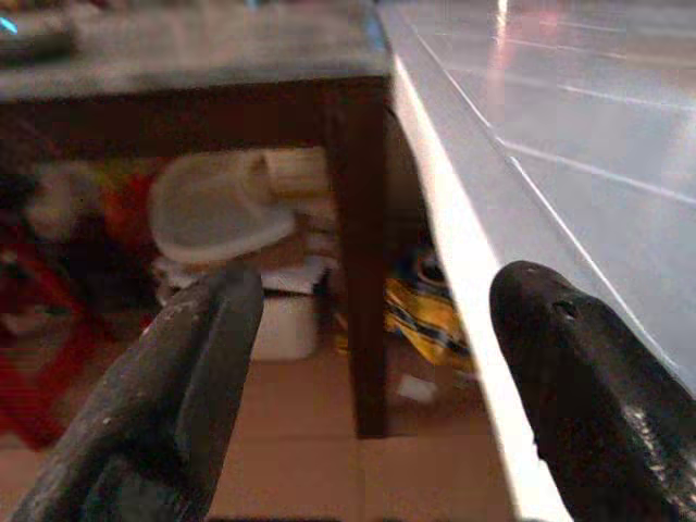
Query: Estimate the camera's range to the spot at pixel [331, 150]. Answer in mm.
Result: Approximately 472 millimeters
Query: Judging by depth only, is the spot at pixel [574, 384] nearer to the viewer than the spot at pixel [624, 75]? Return a boolean.
Result: True
Query: What's the distance from my viewpoint to the spot at pixel [162, 101]? Answer in mm.
Result: Approximately 428 millimeters
Query: Which of the spot at pixel [338, 140] and the spot at pixel [303, 323] is at the greater distance from the camera?
Result: The spot at pixel [303, 323]
